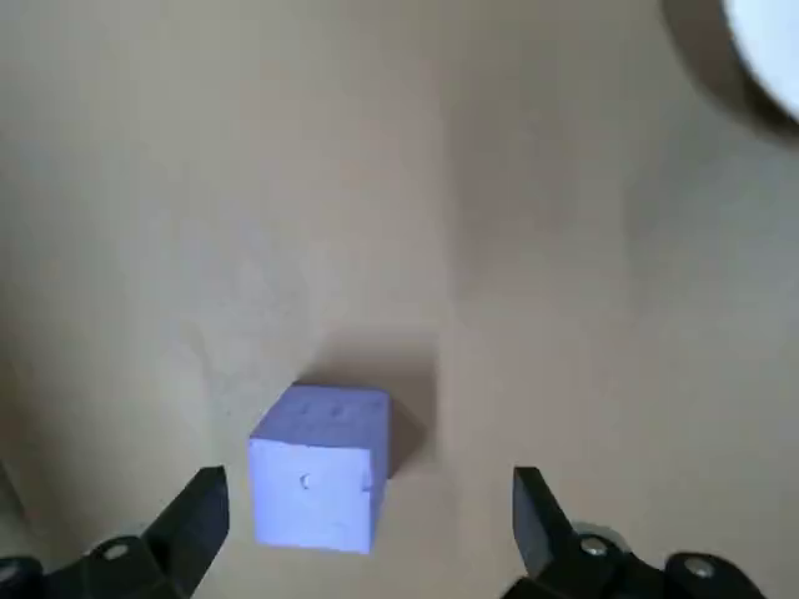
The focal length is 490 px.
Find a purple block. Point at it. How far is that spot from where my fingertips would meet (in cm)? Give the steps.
Where the fingertips would meet: at (374, 471), depth ≈ 15.6 cm
Purple block: at (320, 443), depth ≈ 22.1 cm
Forward = object depth - fingertip depth = 22.1 - 15.6 = 6.5 cm
Right of the fingertips ≈ -2.9 cm
Down from the fingertips ≈ 1.0 cm
Straight-line distance = sqrt(forward^2 + right^2 + down^2) = sqrt(6.5^2 + (-2.9)^2 + 1.0^2) = 7.2 cm
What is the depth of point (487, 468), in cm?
27.8
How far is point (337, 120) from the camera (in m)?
0.240
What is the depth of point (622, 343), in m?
0.251
